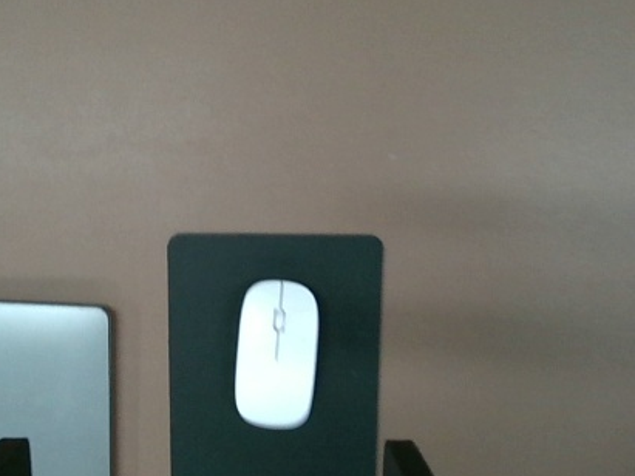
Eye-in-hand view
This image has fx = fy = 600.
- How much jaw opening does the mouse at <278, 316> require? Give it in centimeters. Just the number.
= 5.8
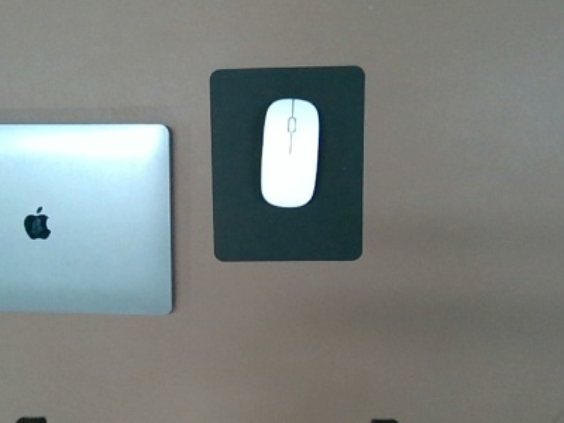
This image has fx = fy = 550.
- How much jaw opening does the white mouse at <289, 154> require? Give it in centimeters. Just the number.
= 5.8
